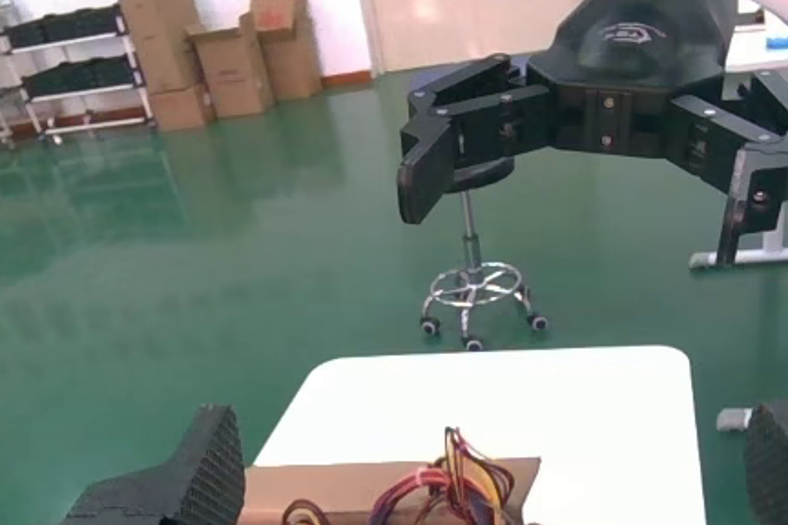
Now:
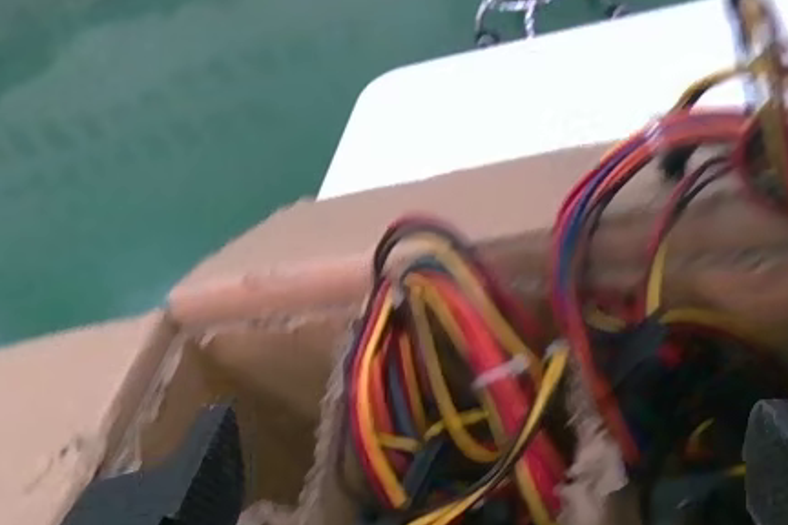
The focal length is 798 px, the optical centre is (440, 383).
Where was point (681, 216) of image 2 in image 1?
[428, 514]
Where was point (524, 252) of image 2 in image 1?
[358, 520]
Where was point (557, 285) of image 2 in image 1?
out of view
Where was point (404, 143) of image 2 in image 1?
[332, 414]
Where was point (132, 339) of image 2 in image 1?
out of view
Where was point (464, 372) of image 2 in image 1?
out of view
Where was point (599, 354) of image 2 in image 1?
out of view
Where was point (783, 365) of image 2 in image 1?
out of view
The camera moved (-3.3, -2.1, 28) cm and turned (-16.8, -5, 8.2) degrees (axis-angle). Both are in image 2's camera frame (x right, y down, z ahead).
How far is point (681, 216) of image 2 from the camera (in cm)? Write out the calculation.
In image 1: (428, 514)
Lens distortion: small
Without the rotation = (428, 514) rotated by (16.8, 5, -8.2) degrees = (500, 274)
Shift in x = 500 - 681 = -181 px
Pixels from centre = 500 - 440 = 60 px
Depth = (focal length · move right - pixels from centre · move ahead) / shift = (798 · (-3.3) - 60 · 28) / (-181) = (-2633.4 - 1680) / (-181) = -4313.4 / (-181) = 23.8 cm
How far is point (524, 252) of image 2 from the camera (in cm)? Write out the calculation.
In image 1: (358, 520)
Lens distortion: small
Without the rotation = (358, 520) rotated by (16.8, 5, -8.2) degrees = (432, 290)
Shift in x = 432 - 524 = -92 px
Pixels from centre = 432 - 440 = -8 px
Depth = (focal length · move right - pixels from centre · move ahead) / shift = (798 · (-3.3) - (-8) · 28) / (-92) = (-2633.4 - (-224)) / (-92) = -2409.4 / (-92) = 26.2 cm
